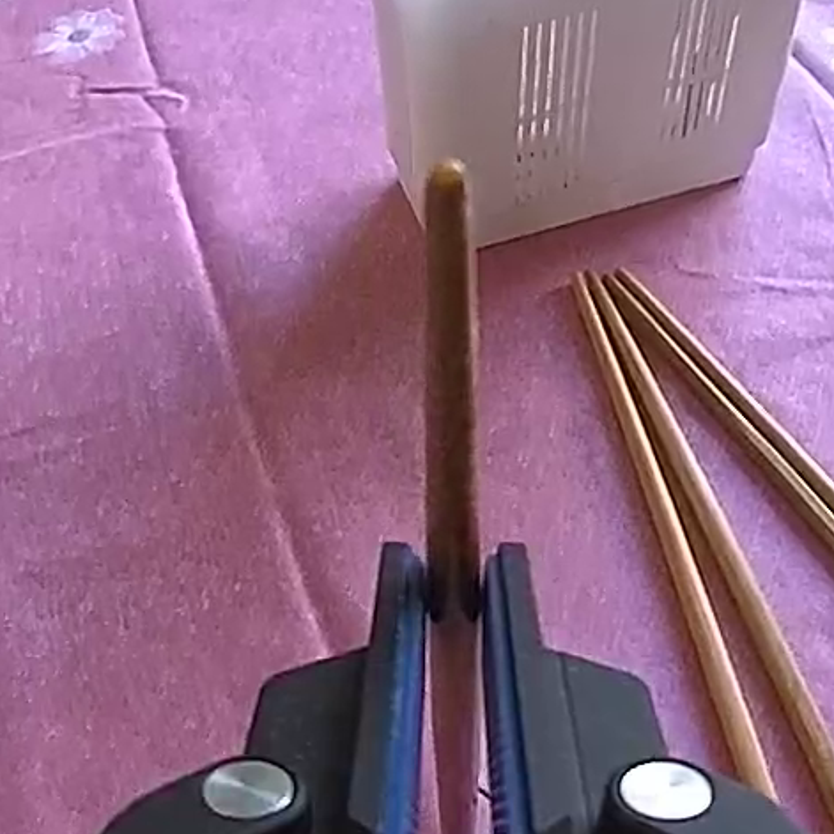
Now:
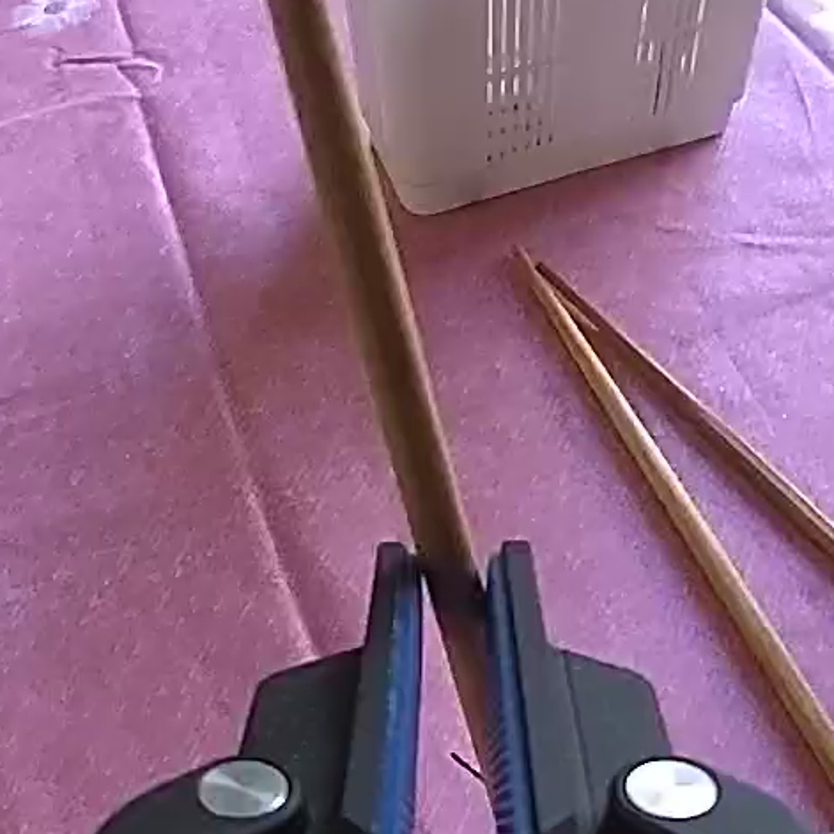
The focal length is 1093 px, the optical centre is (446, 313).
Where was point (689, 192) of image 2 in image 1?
[712, 235]
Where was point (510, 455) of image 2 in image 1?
[535, 494]
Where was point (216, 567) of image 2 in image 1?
[244, 600]
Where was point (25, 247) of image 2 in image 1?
[50, 275]
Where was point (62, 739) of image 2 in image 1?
[88, 769]
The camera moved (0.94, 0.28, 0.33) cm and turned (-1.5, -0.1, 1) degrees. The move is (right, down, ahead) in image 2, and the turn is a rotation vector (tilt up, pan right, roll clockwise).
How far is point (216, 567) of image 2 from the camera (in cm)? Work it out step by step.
Match in image 1: (244, 600)
Lens distortion: too large to triangulate
Estimated depth: about 29.9 cm
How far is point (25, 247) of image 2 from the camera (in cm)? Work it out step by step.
Match in image 1: (50, 275)
Lens distortion: too large to triangulate
Estimated depth: about 37.7 cm
